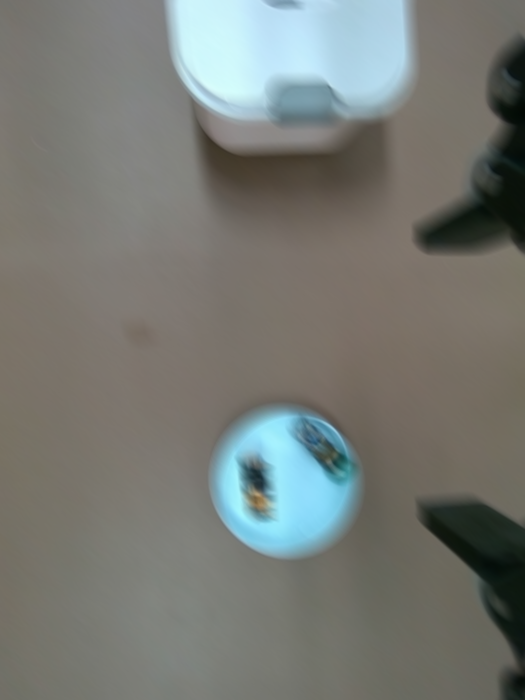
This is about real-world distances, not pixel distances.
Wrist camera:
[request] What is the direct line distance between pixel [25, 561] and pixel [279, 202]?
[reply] around 55.6 centimeters
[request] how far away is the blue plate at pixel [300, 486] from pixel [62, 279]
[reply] around 40.4 centimeters
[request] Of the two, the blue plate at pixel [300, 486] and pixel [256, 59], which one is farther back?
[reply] the blue plate at pixel [300, 486]
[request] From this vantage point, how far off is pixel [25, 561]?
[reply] around 52.0 centimeters
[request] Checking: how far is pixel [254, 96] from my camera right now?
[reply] around 40.5 centimeters
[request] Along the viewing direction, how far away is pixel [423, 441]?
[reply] around 58.7 centimeters
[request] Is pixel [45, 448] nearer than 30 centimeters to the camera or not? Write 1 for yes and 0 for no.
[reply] 0
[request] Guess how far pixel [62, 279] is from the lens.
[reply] around 52.5 centimeters
